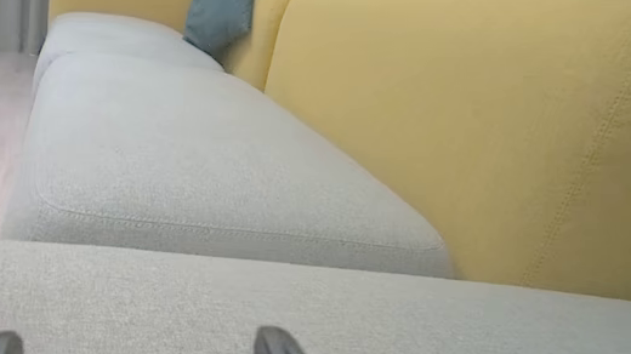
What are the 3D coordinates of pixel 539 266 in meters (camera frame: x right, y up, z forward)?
(0.258, -0.110, 0.795)

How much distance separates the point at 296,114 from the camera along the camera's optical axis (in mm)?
1489

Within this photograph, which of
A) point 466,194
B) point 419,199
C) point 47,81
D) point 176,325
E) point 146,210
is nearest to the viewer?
point 176,325

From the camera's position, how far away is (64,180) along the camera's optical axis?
66.5 centimetres

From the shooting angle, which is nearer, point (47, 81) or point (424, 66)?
point (424, 66)

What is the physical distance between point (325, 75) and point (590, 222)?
2.402 feet

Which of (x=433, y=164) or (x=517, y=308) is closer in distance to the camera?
(x=517, y=308)

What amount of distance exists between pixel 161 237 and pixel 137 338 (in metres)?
0.316

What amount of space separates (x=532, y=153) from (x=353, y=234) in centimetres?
22.6

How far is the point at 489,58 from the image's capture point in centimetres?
92.1

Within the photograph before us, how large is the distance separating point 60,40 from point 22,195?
136.6 cm

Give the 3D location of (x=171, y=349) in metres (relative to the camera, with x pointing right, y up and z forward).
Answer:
(-0.081, -0.100, 0.336)

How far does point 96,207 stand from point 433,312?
362mm

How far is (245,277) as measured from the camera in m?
0.471

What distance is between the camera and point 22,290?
357 millimetres

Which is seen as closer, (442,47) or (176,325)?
(176,325)

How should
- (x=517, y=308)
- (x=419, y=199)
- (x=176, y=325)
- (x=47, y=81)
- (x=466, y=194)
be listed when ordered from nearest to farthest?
(x=176, y=325) < (x=517, y=308) < (x=466, y=194) < (x=419, y=199) < (x=47, y=81)

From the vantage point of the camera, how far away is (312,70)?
146.3 cm

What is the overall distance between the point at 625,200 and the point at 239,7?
1358 mm

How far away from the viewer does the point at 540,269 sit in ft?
2.610

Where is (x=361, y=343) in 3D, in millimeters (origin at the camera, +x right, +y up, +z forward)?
(31, -110, 405)

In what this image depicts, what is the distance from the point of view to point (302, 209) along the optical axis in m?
0.754

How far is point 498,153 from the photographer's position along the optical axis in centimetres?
85.7
